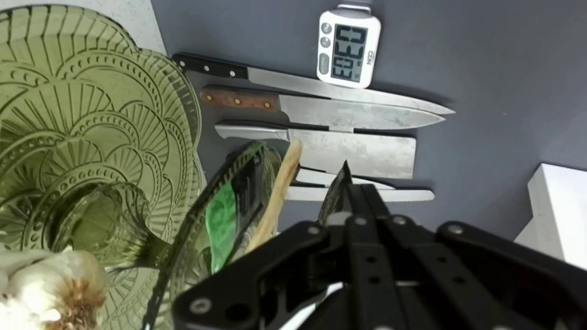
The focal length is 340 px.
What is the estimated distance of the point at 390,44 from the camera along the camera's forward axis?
14.25 inches

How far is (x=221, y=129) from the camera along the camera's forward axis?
513 mm

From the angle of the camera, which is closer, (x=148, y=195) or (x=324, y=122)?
(x=148, y=195)

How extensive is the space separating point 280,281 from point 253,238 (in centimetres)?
12.3

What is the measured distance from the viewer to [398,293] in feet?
0.26

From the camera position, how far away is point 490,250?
0.11m

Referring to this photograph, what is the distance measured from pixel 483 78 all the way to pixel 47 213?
16.07 inches

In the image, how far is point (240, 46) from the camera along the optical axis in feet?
1.38

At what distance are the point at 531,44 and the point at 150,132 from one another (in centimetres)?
37.0

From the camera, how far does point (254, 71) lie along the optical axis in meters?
0.43

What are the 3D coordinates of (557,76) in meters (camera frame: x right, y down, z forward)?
(0.262, -0.090, 0.337)

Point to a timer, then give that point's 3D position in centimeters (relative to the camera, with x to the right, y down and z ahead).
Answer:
(348, 47), at (5.5, -12.4, 35.3)

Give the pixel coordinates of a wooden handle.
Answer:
(277, 192)

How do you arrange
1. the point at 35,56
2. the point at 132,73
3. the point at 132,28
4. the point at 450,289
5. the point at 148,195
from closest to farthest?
the point at 450,289 → the point at 35,56 → the point at 132,73 → the point at 148,195 → the point at 132,28

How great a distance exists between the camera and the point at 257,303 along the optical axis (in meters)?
0.09

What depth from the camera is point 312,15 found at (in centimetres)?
36.8

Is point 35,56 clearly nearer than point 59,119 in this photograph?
Yes

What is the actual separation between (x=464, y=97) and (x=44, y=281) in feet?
1.32

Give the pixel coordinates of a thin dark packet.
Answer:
(335, 192)

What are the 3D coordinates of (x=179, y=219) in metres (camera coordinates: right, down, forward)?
(-0.132, 0.060, 0.382)

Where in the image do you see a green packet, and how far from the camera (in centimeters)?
[222,224], 18.7 centimeters
